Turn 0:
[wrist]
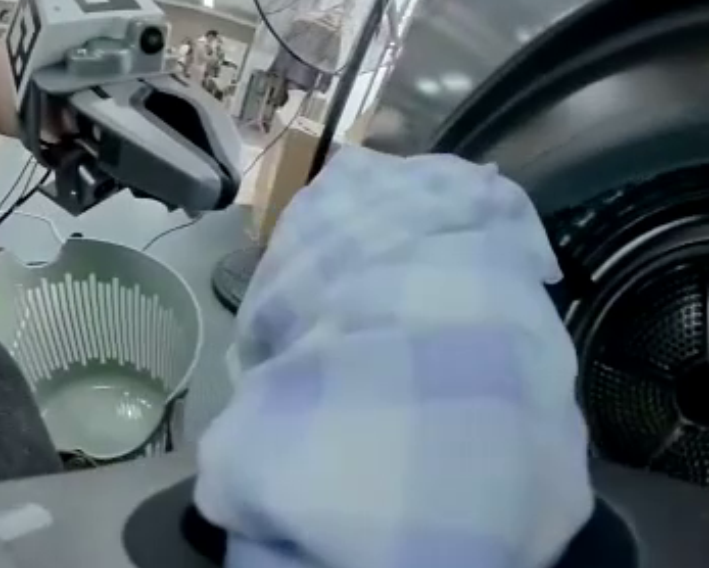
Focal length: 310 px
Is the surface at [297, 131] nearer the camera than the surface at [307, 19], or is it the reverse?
It looks like the surface at [297, 131] is nearer.
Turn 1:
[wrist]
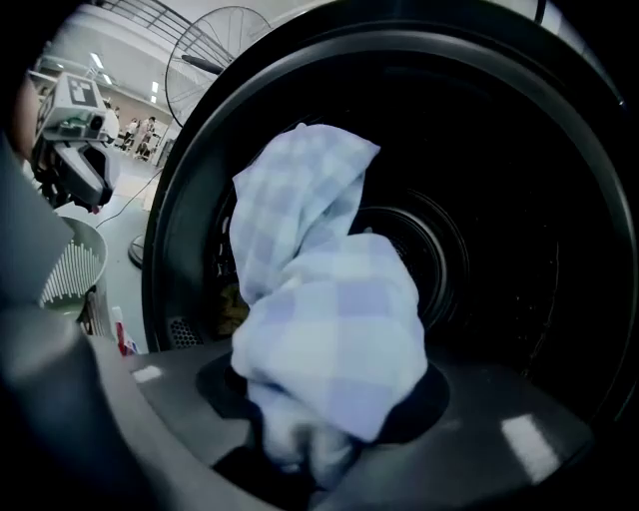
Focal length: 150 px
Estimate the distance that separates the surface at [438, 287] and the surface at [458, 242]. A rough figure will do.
Roughly 6 inches.
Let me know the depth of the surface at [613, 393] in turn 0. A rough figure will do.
The depth is 16 inches.
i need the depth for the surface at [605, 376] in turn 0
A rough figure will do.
Somewhere near 17 inches.
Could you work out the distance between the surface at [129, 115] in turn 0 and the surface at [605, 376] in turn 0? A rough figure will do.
roughly 26 inches
